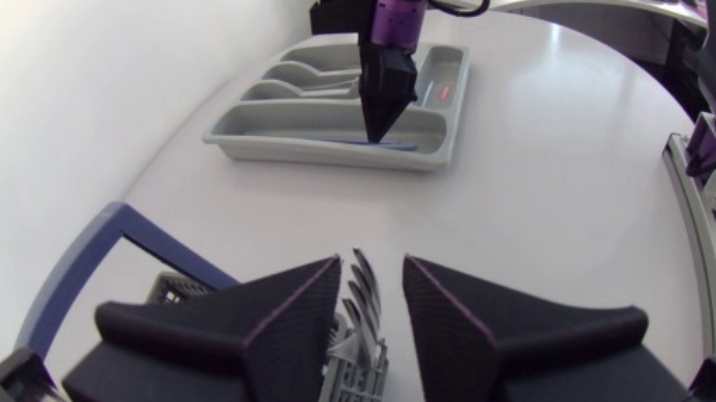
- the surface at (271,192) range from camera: 39.7 cm
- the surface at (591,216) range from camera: 25.4 cm
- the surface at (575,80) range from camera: 39.1 cm
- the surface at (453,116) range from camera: 35.2 cm
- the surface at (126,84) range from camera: 49.6 cm
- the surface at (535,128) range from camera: 34.8 cm
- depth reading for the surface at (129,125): 52.2 cm
